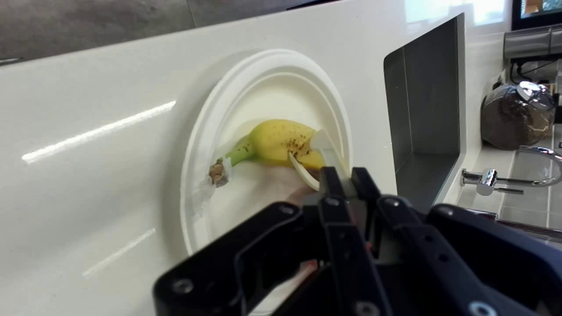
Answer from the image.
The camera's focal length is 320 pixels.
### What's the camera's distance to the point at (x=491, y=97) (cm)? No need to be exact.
116 centimeters

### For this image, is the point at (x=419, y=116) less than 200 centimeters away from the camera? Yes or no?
yes

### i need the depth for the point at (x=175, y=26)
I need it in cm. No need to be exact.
114 centimeters

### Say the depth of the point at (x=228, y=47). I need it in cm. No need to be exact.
25 centimeters

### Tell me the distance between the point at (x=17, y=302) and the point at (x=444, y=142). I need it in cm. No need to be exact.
107 centimeters

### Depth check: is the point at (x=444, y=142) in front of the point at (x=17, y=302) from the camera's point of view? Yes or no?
no

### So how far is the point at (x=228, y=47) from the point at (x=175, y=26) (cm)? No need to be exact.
102 centimeters

